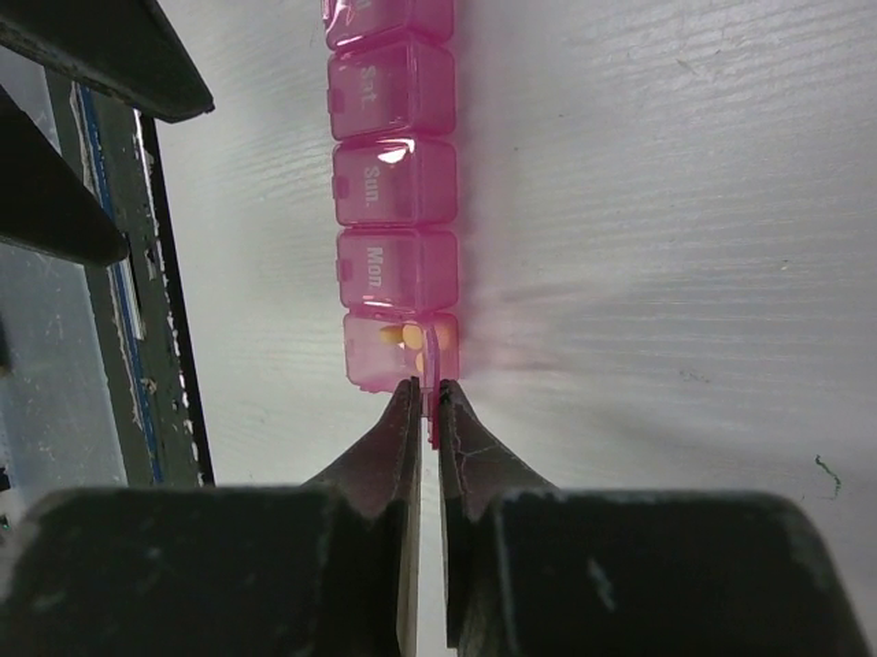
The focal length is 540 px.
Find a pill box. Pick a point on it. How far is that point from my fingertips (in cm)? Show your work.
Where the fingertips would meet: pixel (431, 390), depth ≈ 14.9 cm
Pill box: pixel (393, 181), depth ≈ 16.4 cm
Forward = object depth - fingertip depth = 16.4 - 14.9 = 1.5 cm
Right of the fingertips ≈ -1.2 cm
Down from the fingertips ≈ -6.2 cm
Distance = √(forward² + right² + down²) = √(1.5² + (-1.2)² + (-6.2)²) = 6.5 cm
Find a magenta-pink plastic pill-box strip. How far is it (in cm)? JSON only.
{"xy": [391, 69], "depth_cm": 15.7}
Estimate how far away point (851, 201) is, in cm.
11.5
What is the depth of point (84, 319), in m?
0.40
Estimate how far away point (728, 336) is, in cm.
13.5
